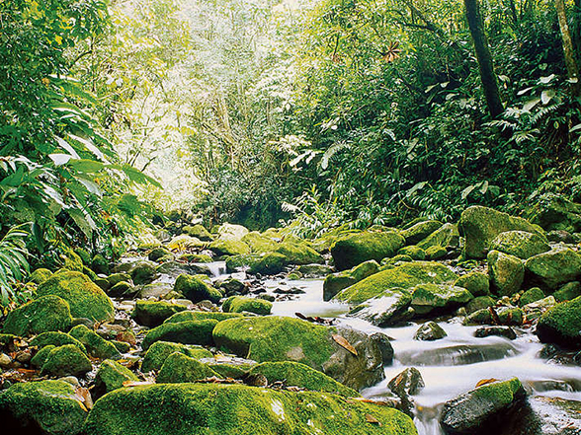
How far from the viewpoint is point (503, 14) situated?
11.8m

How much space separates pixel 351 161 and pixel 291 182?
4.40 meters

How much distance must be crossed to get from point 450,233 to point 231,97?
1235cm

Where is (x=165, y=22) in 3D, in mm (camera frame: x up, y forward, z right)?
(4560, 11773, -2935)

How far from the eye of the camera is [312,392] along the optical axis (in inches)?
100

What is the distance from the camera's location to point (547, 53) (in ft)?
35.5

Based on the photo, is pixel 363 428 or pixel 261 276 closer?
pixel 363 428

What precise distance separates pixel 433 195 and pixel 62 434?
9112mm

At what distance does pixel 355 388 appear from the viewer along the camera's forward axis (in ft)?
11.6

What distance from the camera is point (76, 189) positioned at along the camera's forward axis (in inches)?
94.3

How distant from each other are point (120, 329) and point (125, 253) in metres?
5.84

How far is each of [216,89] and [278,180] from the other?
4070 mm

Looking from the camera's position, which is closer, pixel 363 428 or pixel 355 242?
pixel 363 428

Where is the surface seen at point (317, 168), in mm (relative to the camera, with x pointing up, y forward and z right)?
(1422, 15017, 738)

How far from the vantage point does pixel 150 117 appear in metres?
11.0

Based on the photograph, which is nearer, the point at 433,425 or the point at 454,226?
the point at 433,425

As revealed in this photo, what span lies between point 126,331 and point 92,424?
1968 millimetres

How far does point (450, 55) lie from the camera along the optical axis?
1187 centimetres

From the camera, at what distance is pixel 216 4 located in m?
19.7

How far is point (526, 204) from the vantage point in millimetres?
9110

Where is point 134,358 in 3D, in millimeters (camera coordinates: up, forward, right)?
(-1023, 3568, -1128)

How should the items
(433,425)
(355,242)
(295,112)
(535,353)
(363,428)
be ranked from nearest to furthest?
(363,428), (433,425), (535,353), (355,242), (295,112)

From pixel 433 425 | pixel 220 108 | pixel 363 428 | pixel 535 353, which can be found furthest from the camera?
pixel 220 108
